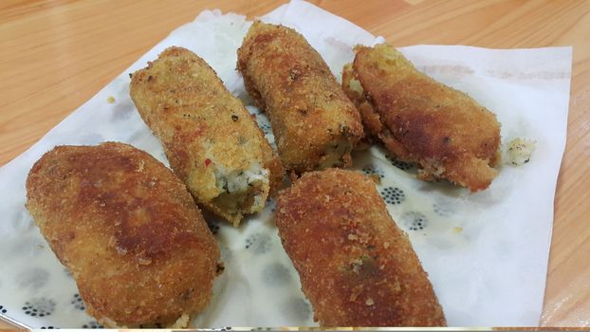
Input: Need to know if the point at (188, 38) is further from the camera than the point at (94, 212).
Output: Yes.
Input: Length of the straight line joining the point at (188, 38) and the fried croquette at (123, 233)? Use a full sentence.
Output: The 3D distance between the point at (188, 38) and the fried croquette at (123, 233) comes to 16.3 centimeters.
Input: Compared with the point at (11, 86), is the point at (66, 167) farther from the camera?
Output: No.
